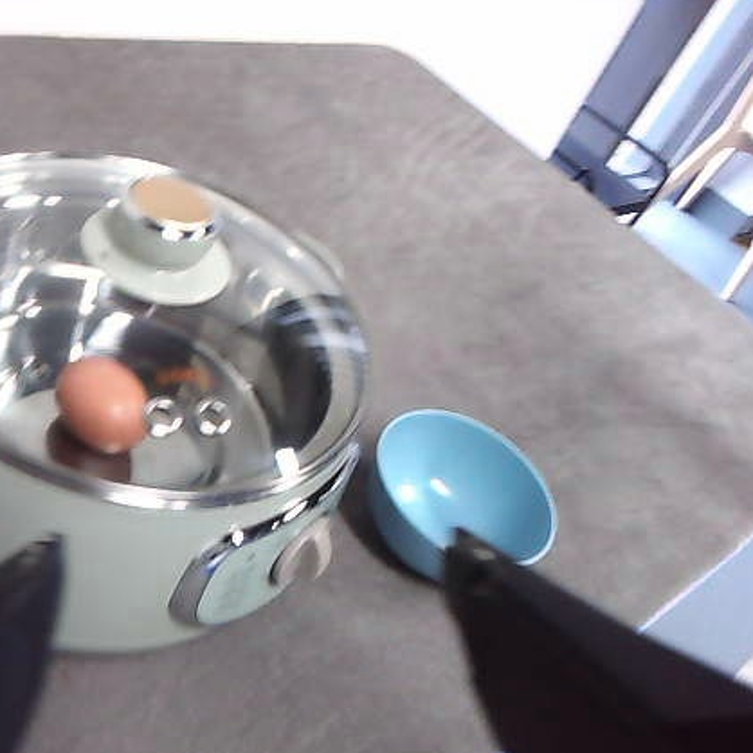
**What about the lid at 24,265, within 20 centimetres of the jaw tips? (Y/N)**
N

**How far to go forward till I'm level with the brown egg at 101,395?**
Approx. 0.276 metres

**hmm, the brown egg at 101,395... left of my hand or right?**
Left

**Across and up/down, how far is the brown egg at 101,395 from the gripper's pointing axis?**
Left 0.079 metres, down 0.076 metres

